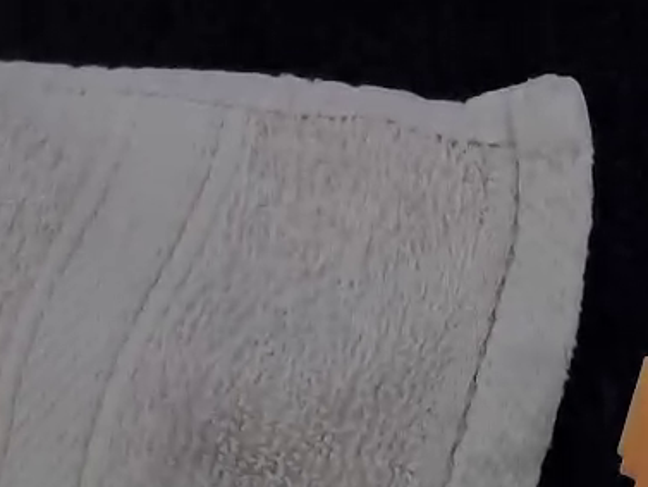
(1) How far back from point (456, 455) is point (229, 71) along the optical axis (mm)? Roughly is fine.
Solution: Point (229, 71) sits 45 mm further back.
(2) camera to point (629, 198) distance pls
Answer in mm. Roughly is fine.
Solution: Its depth is about 149 mm.
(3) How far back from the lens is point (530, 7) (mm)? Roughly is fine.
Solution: I'd estimate 169 mm.
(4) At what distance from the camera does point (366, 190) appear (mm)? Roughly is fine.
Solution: 159 mm from the camera.
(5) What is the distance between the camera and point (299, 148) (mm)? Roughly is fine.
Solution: About 166 mm from the camera.
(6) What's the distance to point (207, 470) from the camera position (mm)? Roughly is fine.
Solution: It's about 140 mm away.
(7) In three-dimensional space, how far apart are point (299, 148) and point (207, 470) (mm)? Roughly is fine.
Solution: approx 59 mm
